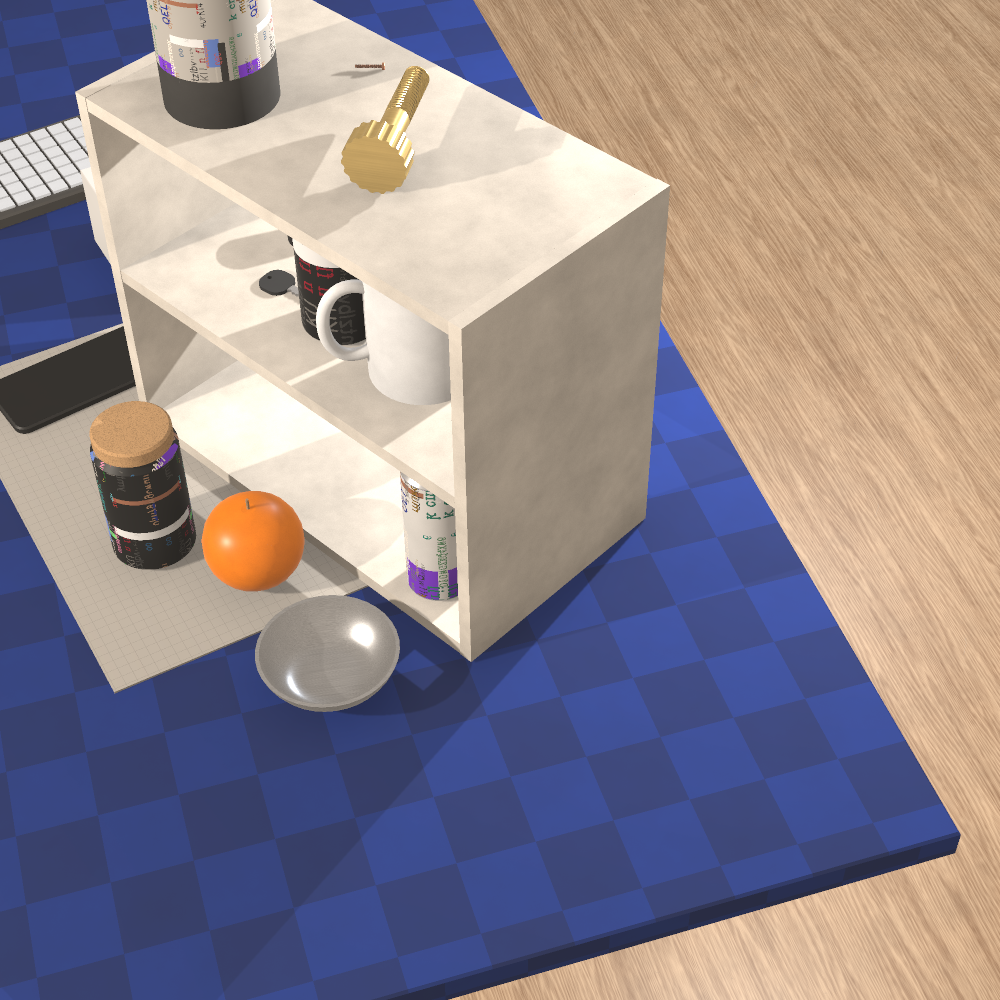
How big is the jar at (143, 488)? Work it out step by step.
True size: about 14.3 cm
Edge pixels: (123, 402), (162, 567)
Apparent size = sqrt((162 - 123)^2 + (567 - 402)^2) = 170 px
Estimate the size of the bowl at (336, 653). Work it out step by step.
True size: about 11.0 cm
Edge pixels: (255, 653), (398, 653)
Apparent size = 398 - 255 = 143 px
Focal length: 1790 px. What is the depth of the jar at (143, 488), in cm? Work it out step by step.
Depth = focal length * true size / apparent size = 1790 * 14.3 / 170 = 150.6 cm
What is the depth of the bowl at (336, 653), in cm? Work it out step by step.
Depth = focal length * true size / apparent size = 1790 * 11.0 / 143 = 137.7 cm
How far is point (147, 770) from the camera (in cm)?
133.8
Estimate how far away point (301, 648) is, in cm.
141.1
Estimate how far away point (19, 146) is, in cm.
187.4
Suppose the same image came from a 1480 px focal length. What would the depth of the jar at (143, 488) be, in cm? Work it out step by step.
Depth = focal length * true size / apparent size = 1480 * 14.3 / 170 = 124.5 cm
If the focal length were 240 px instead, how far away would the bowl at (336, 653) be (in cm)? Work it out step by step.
Depth = focal length * true size / apparent size = 240 * 11.0 / 143 = 18.5 cm
